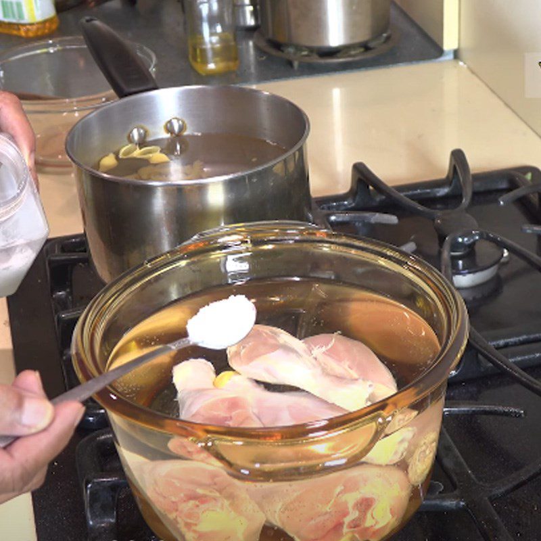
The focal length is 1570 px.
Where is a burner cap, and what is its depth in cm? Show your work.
Position in the image: (476, 264)
Edge pixels: (452, 280), (501, 248)
Size in the image = √((501 − 452)² + (280 − 248)²) = 59 px
Physical size ≈ 5.0 cm
Distance from the camera = focal length × physical size / size in the image = 1570 × 5.0 / 59 = 133.1 cm
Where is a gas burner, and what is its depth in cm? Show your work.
Position in the image: (328, 52)
Edge pixels: (256, 45), (395, 42)
Size in the image = √((395 − 256)² + (45 − 42)²) = 139 px
Physical size ≈ 16.4 cm
Distance from the camera = focal length × physical size / size in the image = 1570 × 16.4 / 139 = 185.2 cm
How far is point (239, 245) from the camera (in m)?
1.161
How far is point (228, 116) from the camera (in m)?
1.409
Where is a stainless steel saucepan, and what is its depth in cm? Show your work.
Position in the image: (179, 202)
Edge pixels: (69, 157), (305, 161)
Size in the image = √((305 − 69)² + (161 − 157)²) = 236 px
Physical size ≈ 19.2 cm
Distance from the camera = focal length × physical size / size in the image = 1570 × 19.2 / 236 = 127.7 cm
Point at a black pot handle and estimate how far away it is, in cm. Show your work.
Position in the image: (116, 59)
Edge pixels: (82, 18), (143, 91)
Size in the image = √((143 − 82)² + (91 − 18)²) = 95 px
Physical size ≈ 8.8 cm
Distance from the camera = focal length × physical size / size in the image = 1570 × 8.8 / 95 = 145.4 cm
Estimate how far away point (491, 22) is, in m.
1.720
